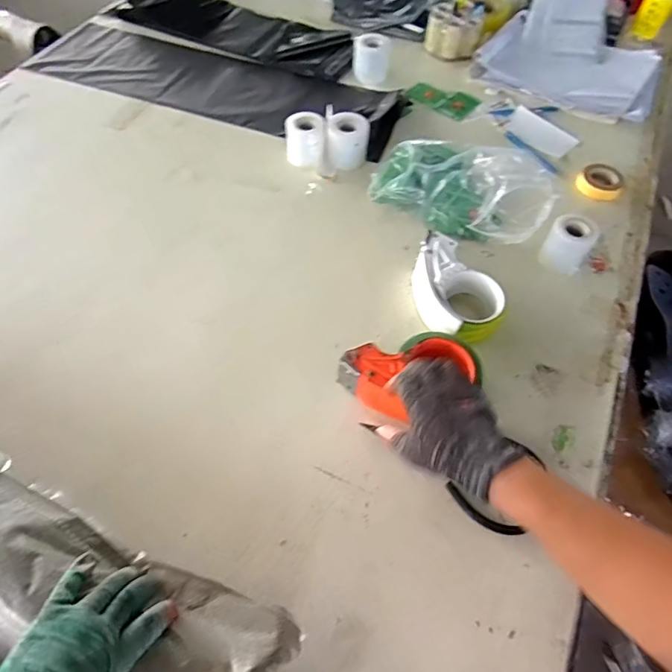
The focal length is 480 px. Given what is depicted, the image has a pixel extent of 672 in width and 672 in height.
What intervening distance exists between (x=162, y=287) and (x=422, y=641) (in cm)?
50.7

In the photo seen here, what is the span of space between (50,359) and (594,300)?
725 mm

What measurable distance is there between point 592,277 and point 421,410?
1.380 ft

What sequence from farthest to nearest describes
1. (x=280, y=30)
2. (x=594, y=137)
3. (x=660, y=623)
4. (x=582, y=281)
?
(x=280, y=30), (x=594, y=137), (x=582, y=281), (x=660, y=623)

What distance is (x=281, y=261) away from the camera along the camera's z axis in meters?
0.68

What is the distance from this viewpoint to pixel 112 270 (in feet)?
2.08

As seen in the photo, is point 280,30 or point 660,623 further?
point 280,30

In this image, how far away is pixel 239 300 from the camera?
646 millimetres

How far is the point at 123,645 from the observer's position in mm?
383

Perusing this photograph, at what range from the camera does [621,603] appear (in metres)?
0.35

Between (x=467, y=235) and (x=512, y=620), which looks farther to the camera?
(x=467, y=235)

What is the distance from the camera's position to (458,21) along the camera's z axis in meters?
0.89

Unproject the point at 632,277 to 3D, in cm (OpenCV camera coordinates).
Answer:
(43.1, -8.5, 70.1)

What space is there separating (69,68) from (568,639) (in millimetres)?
1142

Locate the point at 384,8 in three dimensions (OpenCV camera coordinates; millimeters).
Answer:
(101, -689, 1015)

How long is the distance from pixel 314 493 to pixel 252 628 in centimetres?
14.8

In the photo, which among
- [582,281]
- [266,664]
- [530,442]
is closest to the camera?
[266,664]

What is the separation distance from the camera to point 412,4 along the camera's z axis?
101.4 centimetres

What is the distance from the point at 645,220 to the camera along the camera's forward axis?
0.75 m

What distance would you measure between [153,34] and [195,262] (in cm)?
59.1

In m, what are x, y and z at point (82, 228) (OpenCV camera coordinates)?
(-0.341, -0.145, 0.649)

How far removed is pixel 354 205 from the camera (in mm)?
750

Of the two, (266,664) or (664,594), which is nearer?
(664,594)
